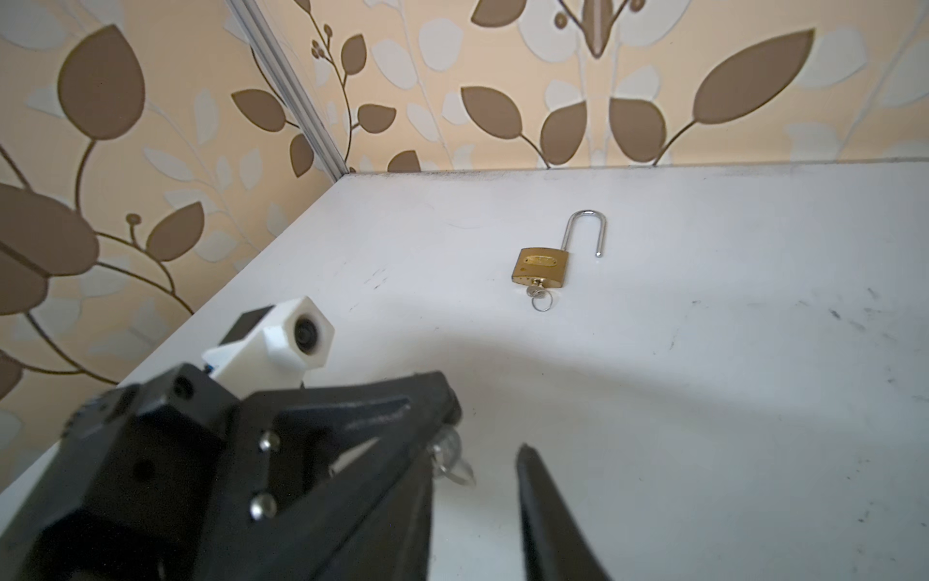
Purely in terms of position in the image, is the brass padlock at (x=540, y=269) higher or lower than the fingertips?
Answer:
higher
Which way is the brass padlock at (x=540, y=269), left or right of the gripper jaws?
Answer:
right
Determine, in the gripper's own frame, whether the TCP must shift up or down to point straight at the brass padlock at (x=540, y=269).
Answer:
down
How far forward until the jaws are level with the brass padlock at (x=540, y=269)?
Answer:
approx. 0.268 meters
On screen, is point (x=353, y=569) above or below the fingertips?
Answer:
below
